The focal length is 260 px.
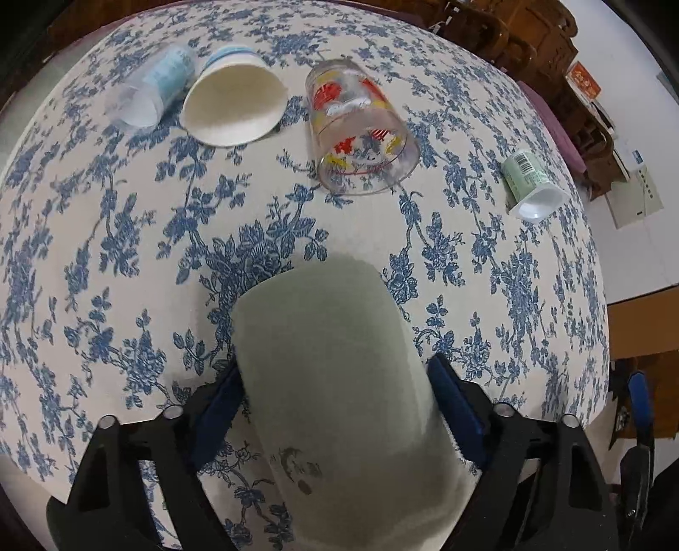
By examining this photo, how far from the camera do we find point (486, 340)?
0.182m

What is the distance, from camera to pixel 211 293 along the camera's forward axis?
0.139 meters

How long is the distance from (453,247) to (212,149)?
201mm

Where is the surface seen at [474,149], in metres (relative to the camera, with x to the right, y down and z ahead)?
(0.153, -0.157, 0.237)

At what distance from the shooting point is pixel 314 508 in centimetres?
7.5

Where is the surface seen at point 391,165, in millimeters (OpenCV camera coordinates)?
(40, -94, 182)

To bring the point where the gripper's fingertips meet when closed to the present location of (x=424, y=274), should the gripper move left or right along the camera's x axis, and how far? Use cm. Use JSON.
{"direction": "right", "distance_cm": 6.1}

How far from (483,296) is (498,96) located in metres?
0.435

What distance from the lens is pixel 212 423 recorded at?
73mm

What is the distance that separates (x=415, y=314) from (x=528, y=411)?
16.8 cm

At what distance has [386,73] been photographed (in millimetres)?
234

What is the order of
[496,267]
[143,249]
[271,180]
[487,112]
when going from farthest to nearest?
1. [487,112]
2. [496,267]
3. [271,180]
4. [143,249]

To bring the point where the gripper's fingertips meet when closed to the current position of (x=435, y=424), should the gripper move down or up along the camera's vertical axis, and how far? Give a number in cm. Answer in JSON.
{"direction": "down", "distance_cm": 1.8}

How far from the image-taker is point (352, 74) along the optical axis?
137 mm

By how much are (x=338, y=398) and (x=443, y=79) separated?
1.378 feet

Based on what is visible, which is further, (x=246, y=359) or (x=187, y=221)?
(x=187, y=221)

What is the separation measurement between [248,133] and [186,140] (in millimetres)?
53

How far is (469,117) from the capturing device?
0.256 metres

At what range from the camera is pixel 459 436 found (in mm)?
74

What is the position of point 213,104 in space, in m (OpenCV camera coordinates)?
(-0.084, -0.122, 0.127)

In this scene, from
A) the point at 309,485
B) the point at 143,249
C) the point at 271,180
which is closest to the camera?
the point at 309,485

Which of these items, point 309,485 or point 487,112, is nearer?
point 309,485

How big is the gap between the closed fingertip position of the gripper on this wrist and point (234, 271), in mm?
78

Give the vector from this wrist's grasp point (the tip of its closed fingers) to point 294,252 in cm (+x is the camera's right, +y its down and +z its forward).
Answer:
(-2.7, -5.6, 2.7)

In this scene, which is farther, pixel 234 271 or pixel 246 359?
pixel 234 271

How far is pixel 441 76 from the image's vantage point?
273 millimetres
